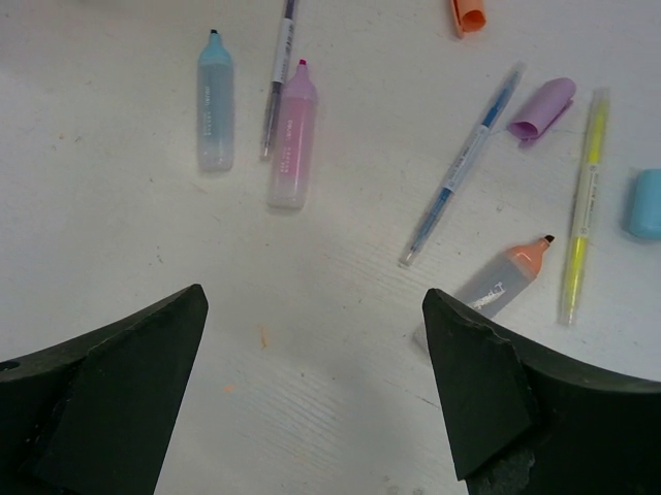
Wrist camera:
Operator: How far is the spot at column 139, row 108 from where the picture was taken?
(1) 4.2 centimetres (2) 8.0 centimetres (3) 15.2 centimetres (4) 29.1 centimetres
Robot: 4
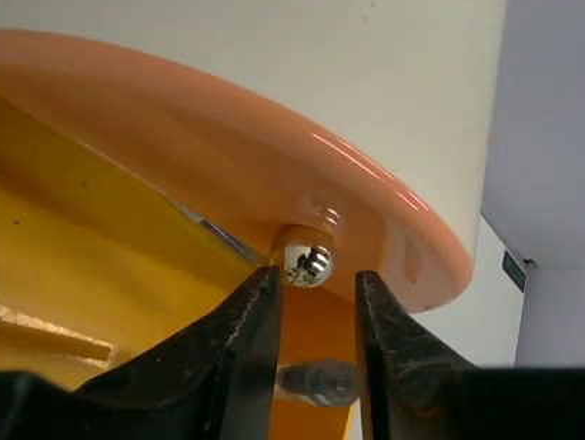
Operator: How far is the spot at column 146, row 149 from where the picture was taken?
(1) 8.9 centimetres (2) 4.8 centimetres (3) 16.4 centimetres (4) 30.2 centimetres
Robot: 3
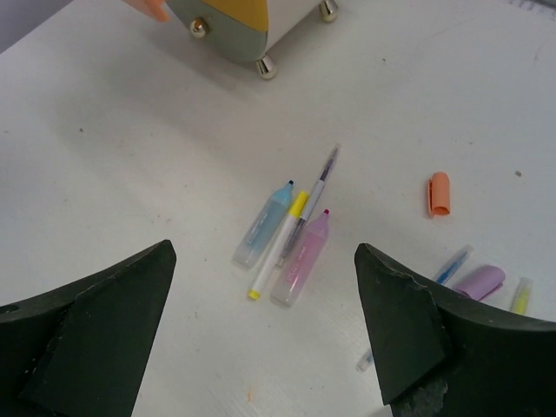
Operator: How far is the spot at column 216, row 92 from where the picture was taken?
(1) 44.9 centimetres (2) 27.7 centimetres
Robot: 1
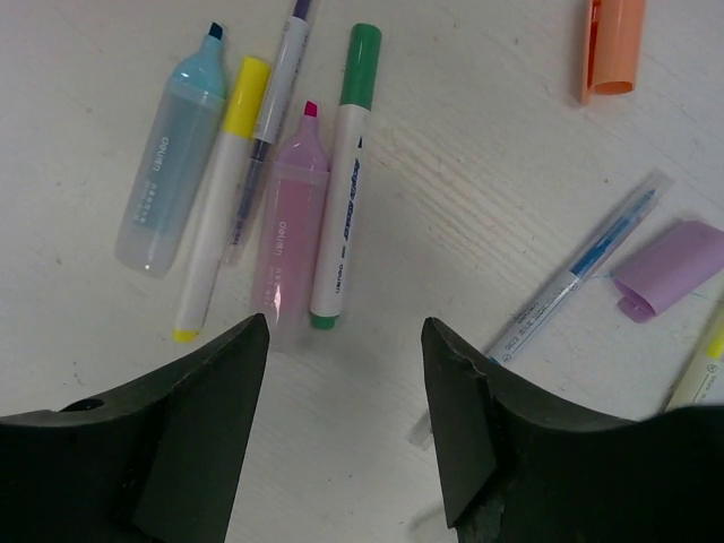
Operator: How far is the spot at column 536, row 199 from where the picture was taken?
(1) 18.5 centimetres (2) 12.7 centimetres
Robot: 1
